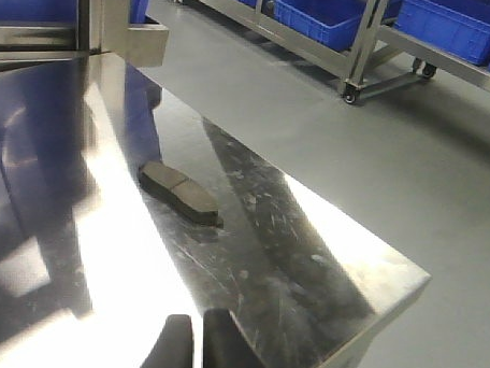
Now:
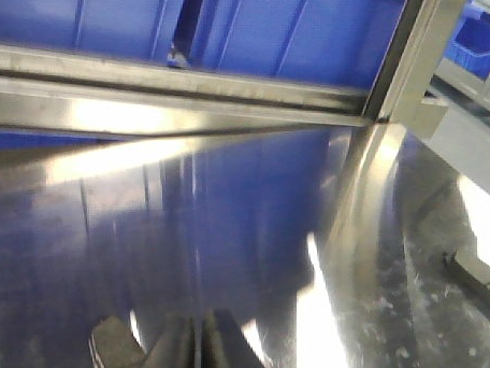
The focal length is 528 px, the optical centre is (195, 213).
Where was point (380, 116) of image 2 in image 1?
[91, 47]
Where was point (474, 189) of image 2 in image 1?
[178, 104]
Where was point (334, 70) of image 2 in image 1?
[37, 5]
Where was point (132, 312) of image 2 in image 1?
out of view
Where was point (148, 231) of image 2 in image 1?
out of view
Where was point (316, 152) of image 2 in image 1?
[18, 92]
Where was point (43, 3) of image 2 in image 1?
out of view
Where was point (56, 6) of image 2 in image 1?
out of view
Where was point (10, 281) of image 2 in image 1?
out of view
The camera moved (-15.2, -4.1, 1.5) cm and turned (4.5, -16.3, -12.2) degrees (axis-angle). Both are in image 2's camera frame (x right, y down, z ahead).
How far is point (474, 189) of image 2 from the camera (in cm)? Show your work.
Same point in image 1: (178, 104)
Lens distortion: small
Without the rotation = (178, 104) rotated by (-4.5, 16.3, 12.2) degrees = (349, 158)
Shift in x = 349 - 474 = -125 px
Pixels from centre = 349 - 195 = 154 px
Depth = (focal length * move right - pixels from centre * move ahead) / shift = (528 * (-15.2) - 154 * 1.5) / (-125) = (-8025.6 - 231) / (-125) = -8256.6 / (-125) = 66.1 cm
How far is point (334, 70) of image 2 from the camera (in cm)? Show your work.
Same point in image 1: (37, 5)
Lens distortion: small
Without the rotation = (37, 5) rotated by (-4.5, 16.3, 12.2) degrees = (233, 46)
Shift in x = 233 - 334 = -101 px
Pixels from centre = 233 - 195 = 38 px
Depth = (focal length * move right - pixels from centre * move ahead) / shift = (528 * (-15.2) - 38 * 1.5) / (-101) = (-8025.6 - 57) / (-101) = -8082.6 / (-101) = 80.0 cm
